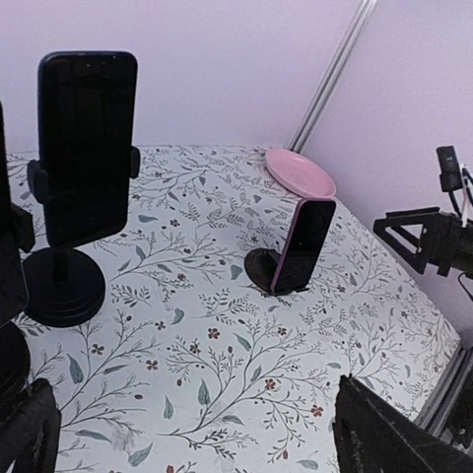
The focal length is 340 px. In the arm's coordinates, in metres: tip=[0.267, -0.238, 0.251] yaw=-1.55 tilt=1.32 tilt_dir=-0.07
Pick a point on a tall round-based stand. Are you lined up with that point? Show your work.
Tall round-based stand: at (65, 280)
Spot straight below the gripper: below the image
Gap right in the image ≈ -0.083 m
Gap up in the image ≈ 0.206 m
Image right, in the arm's axes = (cos(yaw), sin(yaw)) = (cos(-1.55), sin(-1.55)) = (0.021, -1.000)
Image up, in the arm's axes = (-sin(yaw), cos(yaw)) = (1.000, 0.021)
Move = gap right × image right + gap up × image up = -0.083 × (0.021, -1.000) + 0.206 × (1.000, 0.021) = (0.204, 0.087) m
Target = tip + move = (0.267, -0.238) + (0.204, 0.087) = (0.471, -0.151) m
Distance to move = √(0.204² + 0.087²) = 0.222 m
Lined up (within 0.02 m)? 0.222 ≥ 0.02, so no
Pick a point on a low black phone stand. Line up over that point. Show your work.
Low black phone stand: at (260, 261)
Spot straight below the gripper: below the image
Gap right in the image ≈ 0.186 m
Gap up in the image ≈ 0.326 m
Image right, in the arm's axes = (cos(yaw), sin(yaw)) = (cos(-1.55), sin(-1.55)) = (0.021, -1.000)
Image up, in the arm's axes = (-sin(yaw), cos(yaw)) = (1.000, 0.021)
Move = gap right × image right + gap up × image up = 0.186 × (0.021, -1.000) + 0.326 × (1.000, 0.021) = (0.330, -0.179) m
Target = tip + move = (0.267, -0.238) + (0.330, -0.179) = (0.597, -0.417) m
Distance to move = √(0.330² + (-0.179)²) = 0.375 m
Lined up before the move (within 0.02 m)? 0.375 ≥ 0.02, so no
